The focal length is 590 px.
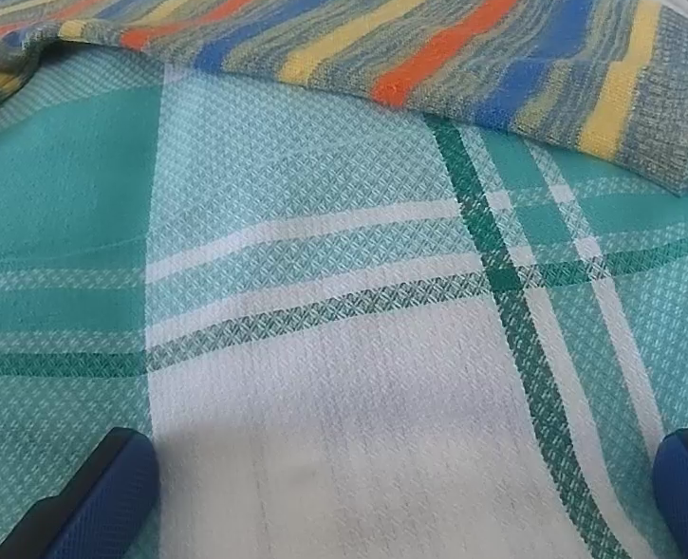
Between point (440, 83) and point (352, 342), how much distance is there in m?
0.08

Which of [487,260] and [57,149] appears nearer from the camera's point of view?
[487,260]

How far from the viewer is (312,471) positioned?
0.10m

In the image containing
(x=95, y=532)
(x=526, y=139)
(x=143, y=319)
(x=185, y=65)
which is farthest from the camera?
(x=185, y=65)

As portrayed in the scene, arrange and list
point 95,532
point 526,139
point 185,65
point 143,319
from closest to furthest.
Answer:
point 95,532, point 143,319, point 526,139, point 185,65

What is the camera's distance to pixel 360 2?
7.35 inches

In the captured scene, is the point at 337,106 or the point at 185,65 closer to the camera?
the point at 337,106

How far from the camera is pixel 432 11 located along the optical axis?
180mm

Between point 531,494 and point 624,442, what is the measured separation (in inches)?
0.86

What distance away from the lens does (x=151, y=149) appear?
154mm

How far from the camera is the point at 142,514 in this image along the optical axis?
0.301 feet

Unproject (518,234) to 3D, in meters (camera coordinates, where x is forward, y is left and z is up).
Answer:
(0.125, -0.039, 0.010)

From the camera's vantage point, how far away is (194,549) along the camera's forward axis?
8.9 cm

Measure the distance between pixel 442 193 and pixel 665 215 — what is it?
5.7 centimetres

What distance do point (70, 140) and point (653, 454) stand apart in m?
0.17

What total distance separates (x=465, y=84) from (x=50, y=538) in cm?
14.2

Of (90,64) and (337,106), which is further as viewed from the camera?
(90,64)

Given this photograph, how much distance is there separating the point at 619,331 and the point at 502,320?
25 millimetres

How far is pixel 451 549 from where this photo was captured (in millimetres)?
86

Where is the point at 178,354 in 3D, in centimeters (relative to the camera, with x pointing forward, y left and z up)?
(11.3, 3.3, -1.5)

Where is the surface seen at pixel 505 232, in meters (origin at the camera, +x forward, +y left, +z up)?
(0.126, -0.036, 0.010)

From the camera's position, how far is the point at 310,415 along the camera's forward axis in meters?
0.10

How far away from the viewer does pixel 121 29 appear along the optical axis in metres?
0.18
